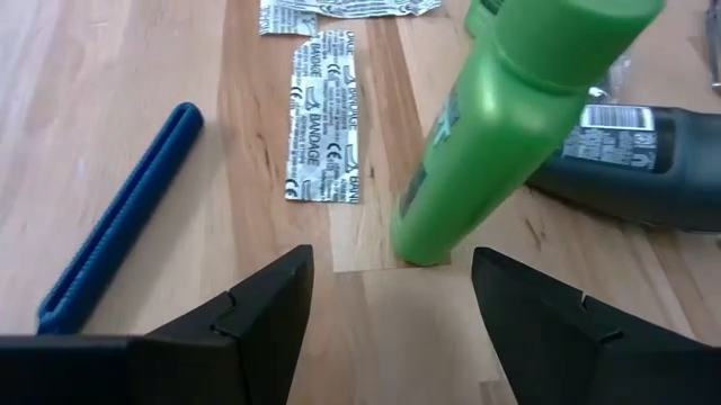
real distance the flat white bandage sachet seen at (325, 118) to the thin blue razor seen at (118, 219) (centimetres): 8.4
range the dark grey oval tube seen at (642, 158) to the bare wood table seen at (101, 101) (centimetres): 21.2
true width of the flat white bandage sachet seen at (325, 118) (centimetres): 2.9
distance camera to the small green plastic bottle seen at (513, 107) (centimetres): 6.5
